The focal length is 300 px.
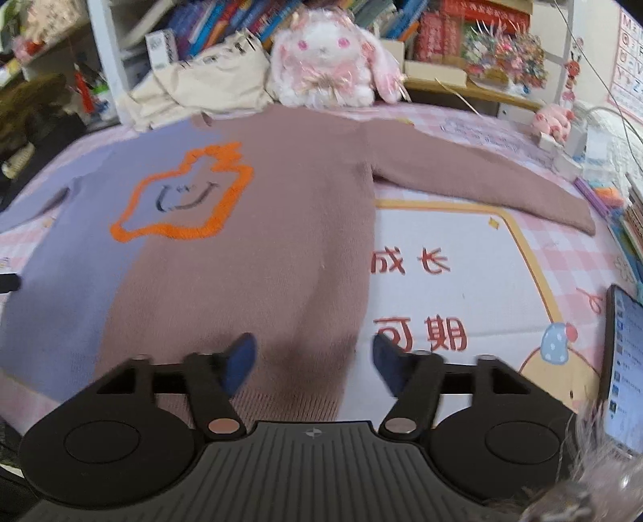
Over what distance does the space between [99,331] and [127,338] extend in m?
0.03

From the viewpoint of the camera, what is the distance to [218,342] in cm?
17.4

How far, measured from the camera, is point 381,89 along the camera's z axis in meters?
0.41

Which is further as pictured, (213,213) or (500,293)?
(213,213)

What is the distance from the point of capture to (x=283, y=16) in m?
0.43

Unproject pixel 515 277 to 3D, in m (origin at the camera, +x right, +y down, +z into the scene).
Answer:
(0.167, 0.008, 0.204)

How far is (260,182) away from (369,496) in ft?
0.93

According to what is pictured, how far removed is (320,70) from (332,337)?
1.352 ft

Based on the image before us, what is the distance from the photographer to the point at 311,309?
188 mm

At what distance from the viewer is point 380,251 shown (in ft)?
0.75

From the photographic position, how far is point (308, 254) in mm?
219

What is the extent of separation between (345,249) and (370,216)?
4.3cm

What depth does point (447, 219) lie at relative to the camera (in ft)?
0.82

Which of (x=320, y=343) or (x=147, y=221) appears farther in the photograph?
(x=147, y=221)

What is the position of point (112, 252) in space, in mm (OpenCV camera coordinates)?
(-182, -14, 232)

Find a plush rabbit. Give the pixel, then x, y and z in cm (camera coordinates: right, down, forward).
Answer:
[325,64], at (2.3, -31.0, 38.4)

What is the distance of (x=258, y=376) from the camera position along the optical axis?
0.16 meters

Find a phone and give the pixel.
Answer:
(622, 361)

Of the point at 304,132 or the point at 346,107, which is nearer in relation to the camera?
the point at 304,132
